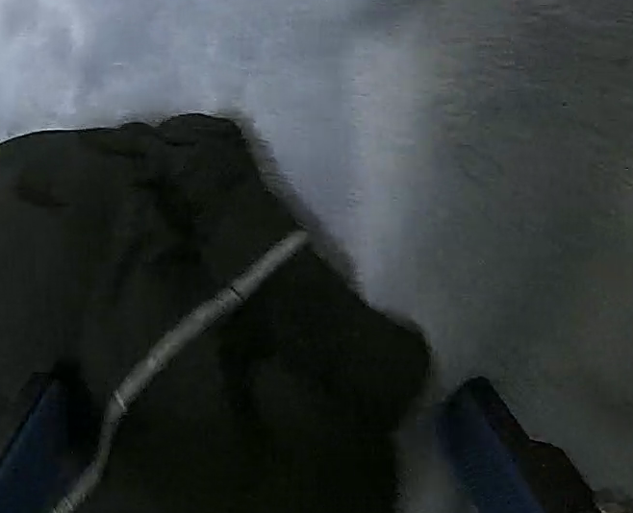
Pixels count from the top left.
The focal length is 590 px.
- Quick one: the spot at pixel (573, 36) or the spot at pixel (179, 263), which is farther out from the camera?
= spot at pixel (179, 263)
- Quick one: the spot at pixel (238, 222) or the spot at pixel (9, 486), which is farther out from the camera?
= spot at pixel (238, 222)
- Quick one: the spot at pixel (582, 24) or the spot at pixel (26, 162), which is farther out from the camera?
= spot at pixel (26, 162)
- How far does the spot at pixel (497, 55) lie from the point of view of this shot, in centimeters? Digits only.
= 10.2
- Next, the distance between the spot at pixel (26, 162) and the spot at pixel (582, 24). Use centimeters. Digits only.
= 13.4
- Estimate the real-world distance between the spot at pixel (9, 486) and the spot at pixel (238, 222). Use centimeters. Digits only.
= 7.3
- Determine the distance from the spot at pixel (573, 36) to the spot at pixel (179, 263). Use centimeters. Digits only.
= 9.1
